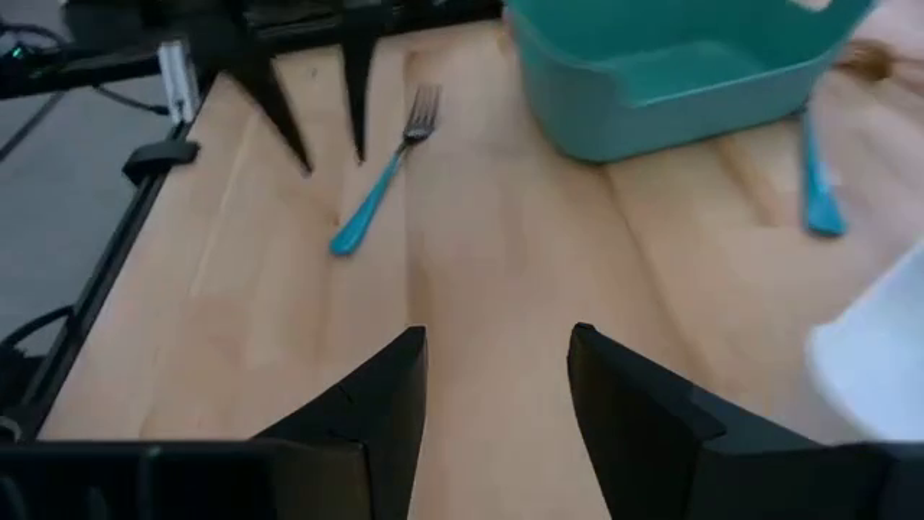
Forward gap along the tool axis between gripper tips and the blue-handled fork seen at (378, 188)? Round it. About 9 inches.
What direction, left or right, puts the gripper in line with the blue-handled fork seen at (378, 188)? Left.
